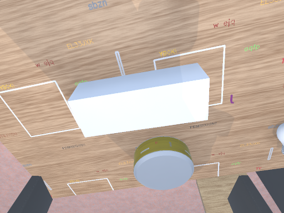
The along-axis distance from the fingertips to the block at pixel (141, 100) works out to 8.8 cm.
